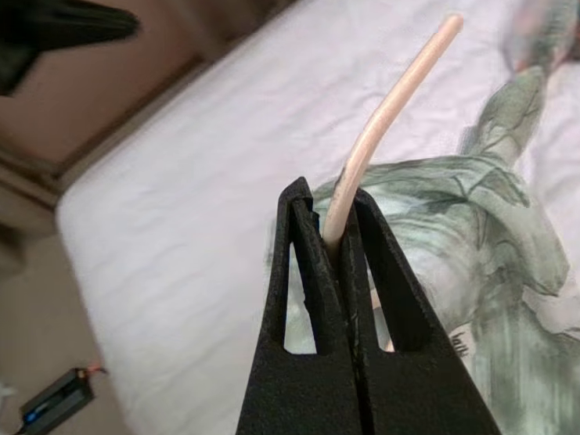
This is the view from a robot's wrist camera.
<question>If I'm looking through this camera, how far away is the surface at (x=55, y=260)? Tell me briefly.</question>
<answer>1747 millimetres from the camera.</answer>
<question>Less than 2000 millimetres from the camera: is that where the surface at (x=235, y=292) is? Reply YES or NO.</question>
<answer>YES.</answer>
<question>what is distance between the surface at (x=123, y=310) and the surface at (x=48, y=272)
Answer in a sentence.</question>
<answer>That's roughly 1053 millimetres.</answer>
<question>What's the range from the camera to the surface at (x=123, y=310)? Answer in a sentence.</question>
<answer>I'd say 838 millimetres.</answer>
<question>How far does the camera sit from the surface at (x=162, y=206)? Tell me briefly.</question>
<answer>Maybe 886 millimetres.</answer>
